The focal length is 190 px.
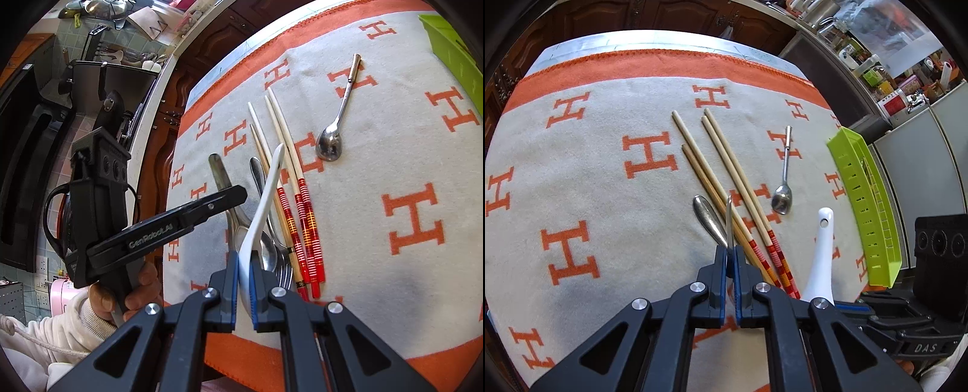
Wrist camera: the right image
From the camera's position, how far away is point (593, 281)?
4.04 inches

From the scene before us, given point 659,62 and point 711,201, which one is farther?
point 659,62

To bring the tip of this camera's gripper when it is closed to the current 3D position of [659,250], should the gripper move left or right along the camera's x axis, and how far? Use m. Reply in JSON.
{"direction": "left", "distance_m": 0.050}

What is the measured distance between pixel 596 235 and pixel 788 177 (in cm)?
20.9

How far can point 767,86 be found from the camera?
276 mm

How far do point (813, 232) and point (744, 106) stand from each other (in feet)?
0.609

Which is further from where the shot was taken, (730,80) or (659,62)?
(730,80)

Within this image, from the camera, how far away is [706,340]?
0.122 meters

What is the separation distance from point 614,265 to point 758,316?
107 millimetres

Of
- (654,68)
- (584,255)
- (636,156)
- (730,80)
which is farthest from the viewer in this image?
(730,80)

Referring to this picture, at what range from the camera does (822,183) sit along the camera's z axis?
24.6 centimetres

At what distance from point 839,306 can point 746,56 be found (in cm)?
44.6

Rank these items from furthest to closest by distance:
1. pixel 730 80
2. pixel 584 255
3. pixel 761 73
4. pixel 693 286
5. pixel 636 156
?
pixel 761 73
pixel 730 80
pixel 636 156
pixel 584 255
pixel 693 286

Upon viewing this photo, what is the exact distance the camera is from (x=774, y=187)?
20.0 centimetres

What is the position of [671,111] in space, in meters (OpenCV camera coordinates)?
(-0.057, -0.099, 0.175)

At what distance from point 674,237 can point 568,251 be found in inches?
3.51

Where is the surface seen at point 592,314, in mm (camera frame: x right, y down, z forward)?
(-99, 82, 93)

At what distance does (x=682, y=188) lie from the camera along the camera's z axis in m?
0.155

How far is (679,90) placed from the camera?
0.189 meters

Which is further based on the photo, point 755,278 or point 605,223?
point 605,223

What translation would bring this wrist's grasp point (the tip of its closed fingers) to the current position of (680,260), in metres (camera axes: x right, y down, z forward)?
(-0.035, 0.009, 0.006)

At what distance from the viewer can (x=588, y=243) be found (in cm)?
10.9

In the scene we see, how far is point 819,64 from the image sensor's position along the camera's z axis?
23.28 inches

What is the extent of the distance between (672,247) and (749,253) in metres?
0.065

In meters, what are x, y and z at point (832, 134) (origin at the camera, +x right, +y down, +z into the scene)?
(0.227, -0.150, 0.327)

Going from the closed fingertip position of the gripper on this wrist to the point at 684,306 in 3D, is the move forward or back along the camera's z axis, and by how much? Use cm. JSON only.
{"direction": "back", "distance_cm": 6.5}

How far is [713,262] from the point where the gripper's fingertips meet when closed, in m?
0.023
